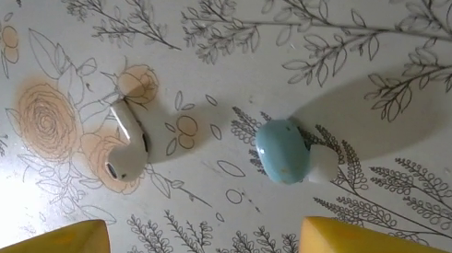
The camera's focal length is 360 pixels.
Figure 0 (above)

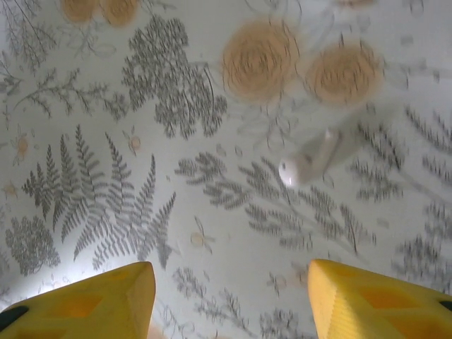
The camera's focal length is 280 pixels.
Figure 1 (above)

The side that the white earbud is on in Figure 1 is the right.
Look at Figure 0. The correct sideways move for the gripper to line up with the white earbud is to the left.
